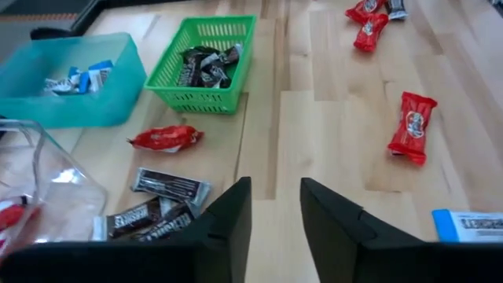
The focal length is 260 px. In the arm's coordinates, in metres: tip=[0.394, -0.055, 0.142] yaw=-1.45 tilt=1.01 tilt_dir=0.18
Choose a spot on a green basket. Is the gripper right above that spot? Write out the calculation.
Green basket: pixel (215, 31)
Going straight down, the gripper lands at: (284, 265)
Error right in the picture ≈ -0.077 m
Error up in the picture ≈ 0.317 m
Picture right, in the arm's axes = (cos(yaw), sin(yaw)) = (cos(-1.45), sin(-1.45)) = (0.121, -0.993)
Picture up, in the arm's axes = (-sin(yaw), cos(yaw)) = (0.993, 0.121)
Move = error right * picture right + error up * picture up = -0.077 * (0.121, -0.993) + 0.317 * (0.993, 0.121) = (0.305, 0.115) m
Goal = tip + move = (0.394, -0.055) + (0.305, 0.115) = (0.699, 0.060) m
Length of the move = sqrt(0.305^2 + 0.115^2) = 0.326 m
Lined up (within 0.02 m)? 0.326 >= 0.02, so no
